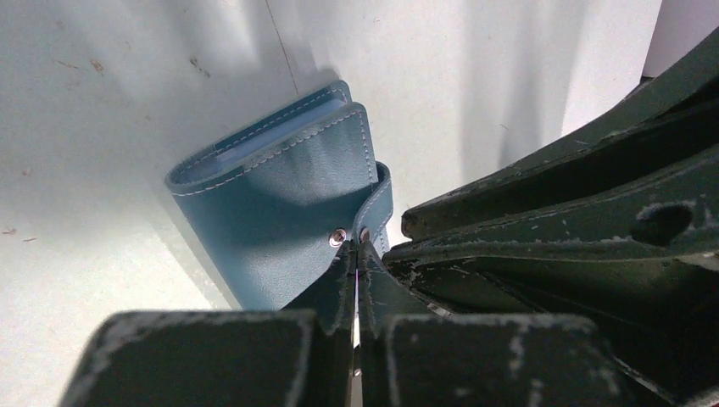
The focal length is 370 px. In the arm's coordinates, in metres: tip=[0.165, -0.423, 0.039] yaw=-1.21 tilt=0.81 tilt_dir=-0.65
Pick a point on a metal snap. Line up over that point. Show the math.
Metal snap: at (337, 236)
Going straight down, the gripper lands at: (316, 223)
Offset right in the image ≈ -0.005 m (as if seen from straight overhead; perspective puts the point's pixel right of the landing spot)
Offset up in the image ≈ 0.005 m (as if seen from straight overhead; perspective puts the point's pixel below the landing spot)
Image right, in the arm's axes = (cos(yaw), sin(yaw)) = (cos(-1.21), sin(-1.21)) = (0.353, -0.936)
Image up, in the arm's axes = (-sin(yaw), cos(yaw)) = (0.936, 0.353)
Move = offset right × image right + offset up × image up = -0.005 × (0.353, -0.936) + 0.005 × (0.936, 0.353) = (0.003, 0.006) m
Goal = tip + move = (0.165, -0.423) + (0.003, 0.006) = (0.168, -0.417) m
Distance to move = √(0.003² + 0.006²) = 0.007 m
Lined up already (within 0.02 m)? 0.007 < 0.02, so yes
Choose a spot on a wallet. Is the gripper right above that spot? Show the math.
Wallet: at (281, 191)
Going straight down, the gripper lands at: (316, 223)
Offset right in the image ≈ -0.026 m
Offset up in the image ≈ 0.031 m
Image right, in the arm's axes = (cos(yaw), sin(yaw)) = (cos(-1.21), sin(-1.21)) = (0.353, -0.936)
Image up, in the arm's axes = (-sin(yaw), cos(yaw)) = (0.936, 0.353)
Move = offset right × image right + offset up × image up = -0.026 × (0.353, -0.936) + 0.031 × (0.936, 0.353) = (0.020, 0.035) m
Goal = tip + move = (0.165, -0.423) + (0.020, 0.035) = (0.185, -0.388) m
Distance to move = √(0.020² + 0.035²) = 0.040 m
Lined up (within 0.02 m)? 0.040 ≥ 0.02, so no
